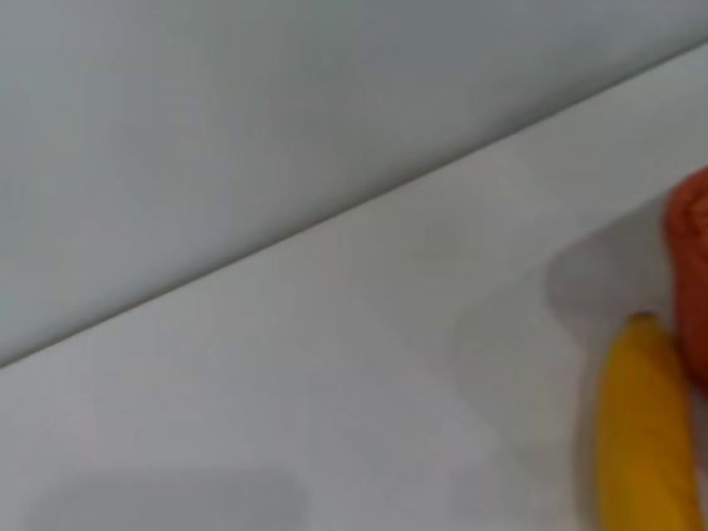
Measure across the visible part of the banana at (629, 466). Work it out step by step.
Actual span ≈ 4.1 cm
Edge pixels: (595, 474), (693, 454)
Apparent span = √((693 - 595)² + (474 - 454)²) = 100 px
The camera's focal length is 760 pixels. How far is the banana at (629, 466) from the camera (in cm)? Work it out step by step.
Distance from the camera = focal length · actual span / apparent span = 760 · 4.1 / 100 = 31.2 cm
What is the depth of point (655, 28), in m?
0.487
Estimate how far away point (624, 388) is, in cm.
33.9
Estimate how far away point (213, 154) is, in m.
0.350
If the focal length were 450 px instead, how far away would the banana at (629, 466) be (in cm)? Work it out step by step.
Distance from the camera = focal length · actual span / apparent span = 450 · 4.1 / 100 = 18.4 cm
